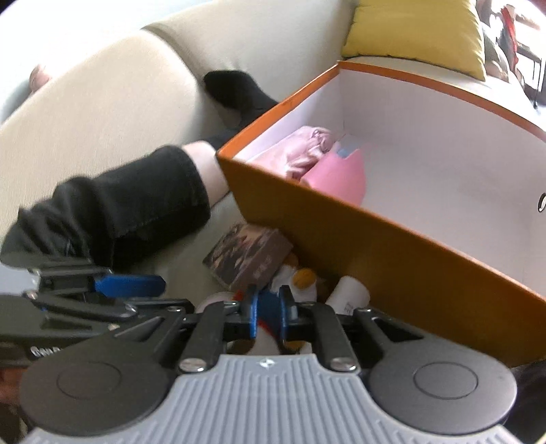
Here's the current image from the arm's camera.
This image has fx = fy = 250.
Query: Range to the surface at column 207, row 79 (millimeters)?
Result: Approx. 394 millimeters.
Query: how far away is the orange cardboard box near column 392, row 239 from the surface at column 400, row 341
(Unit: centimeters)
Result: Approx. 7.5 centimeters.
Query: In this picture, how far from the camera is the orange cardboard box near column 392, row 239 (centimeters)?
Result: Approx. 12.9 centimeters.
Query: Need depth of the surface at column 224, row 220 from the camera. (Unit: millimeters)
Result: Approx. 311 millimeters.
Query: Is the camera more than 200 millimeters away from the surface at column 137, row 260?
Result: Yep.
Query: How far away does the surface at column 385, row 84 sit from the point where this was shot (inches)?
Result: Approx. 9.6 inches.
